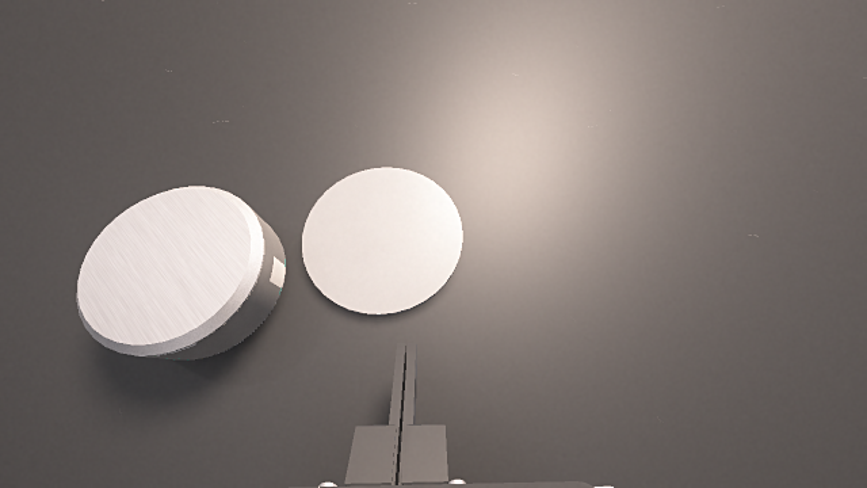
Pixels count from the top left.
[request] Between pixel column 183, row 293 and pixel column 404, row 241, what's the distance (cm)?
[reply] 10.7 cm.
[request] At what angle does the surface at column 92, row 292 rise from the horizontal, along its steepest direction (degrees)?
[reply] 0°.
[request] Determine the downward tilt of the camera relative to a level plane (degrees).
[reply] 67°.
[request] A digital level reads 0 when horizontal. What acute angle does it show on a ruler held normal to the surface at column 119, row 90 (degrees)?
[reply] 90°.
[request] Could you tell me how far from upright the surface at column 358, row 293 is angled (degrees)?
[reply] 90°.
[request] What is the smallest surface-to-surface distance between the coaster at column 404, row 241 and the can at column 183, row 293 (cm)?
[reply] 1.0 cm.
